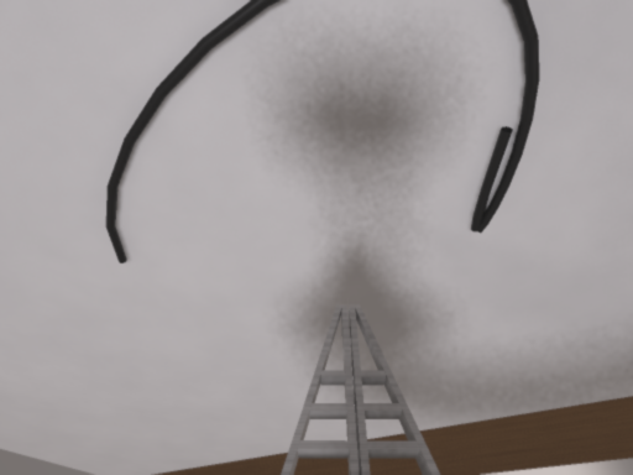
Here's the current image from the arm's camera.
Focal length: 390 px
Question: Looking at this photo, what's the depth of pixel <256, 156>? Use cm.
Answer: Depth: 18.1 centimeters.

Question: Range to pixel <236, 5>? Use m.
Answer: Roughly 0.136 meters.

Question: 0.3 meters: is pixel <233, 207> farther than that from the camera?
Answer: Nope.

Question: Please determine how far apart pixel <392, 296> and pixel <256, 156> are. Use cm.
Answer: About 13.3 centimeters apart.

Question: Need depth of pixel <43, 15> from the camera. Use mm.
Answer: The camera is 140 millimeters from pixel <43, 15>.

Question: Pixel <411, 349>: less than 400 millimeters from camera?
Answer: Yep.

